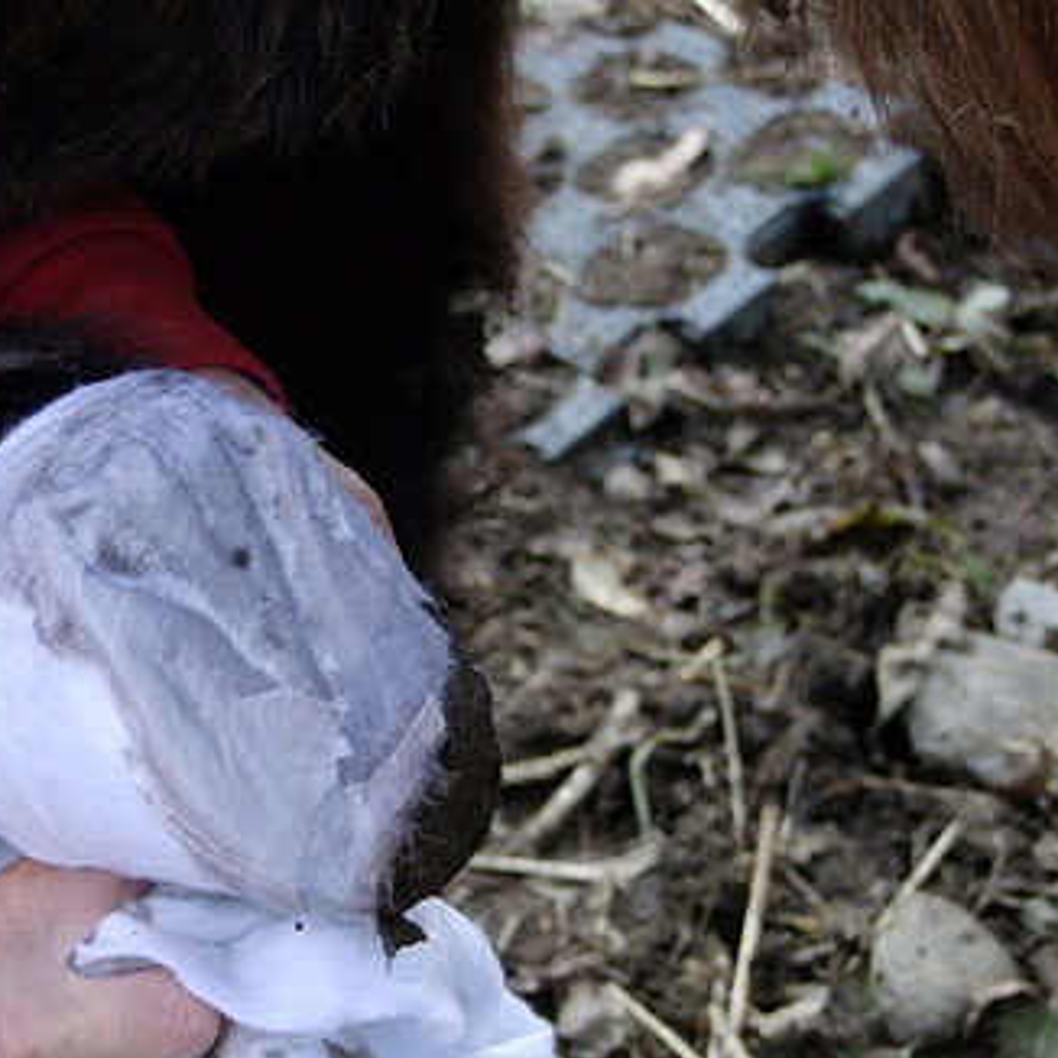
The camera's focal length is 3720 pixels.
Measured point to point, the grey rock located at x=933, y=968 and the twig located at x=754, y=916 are 0.09 m apart.
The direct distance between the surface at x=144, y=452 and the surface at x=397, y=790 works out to 0.12 m.
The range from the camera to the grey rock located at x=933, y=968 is 1.69 m.
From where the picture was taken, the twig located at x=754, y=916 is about 1.72 m away.
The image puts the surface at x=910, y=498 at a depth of 1.92 m.
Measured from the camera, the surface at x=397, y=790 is 1.09 m away.
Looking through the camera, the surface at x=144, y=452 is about 1.10 m away.
